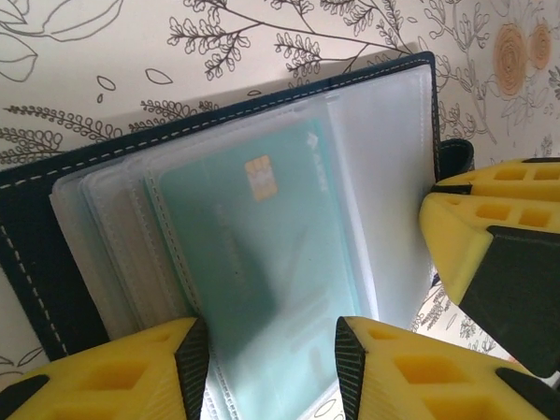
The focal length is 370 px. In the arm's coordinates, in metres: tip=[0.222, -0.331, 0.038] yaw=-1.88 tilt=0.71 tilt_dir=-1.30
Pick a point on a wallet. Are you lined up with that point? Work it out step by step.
Wallet: at (18, 255)
Going straight down, the gripper lands at: (245, 318)
Offset right in the image: about -0.053 m
Offset up in the image: about 0.024 m
Image right, in the arm's axes = (cos(yaw), sin(yaw)) = (cos(-1.88), sin(-1.88)) = (-0.304, -0.953)
Image up, in the arm's axes = (-sin(yaw), cos(yaw)) = (0.953, -0.304)
Move = offset right * image right + offset up * image up = -0.053 * (-0.304, -0.953) + 0.024 * (0.953, -0.304) = (0.039, 0.043) m
New position = tip + move = (0.222, -0.331) + (0.039, 0.043) = (0.261, -0.288) m
Length of the move = sqrt(0.039^2 + 0.043^2) = 0.058 m
Lined up (within 0.02 m)? 0.058 >= 0.02, so no
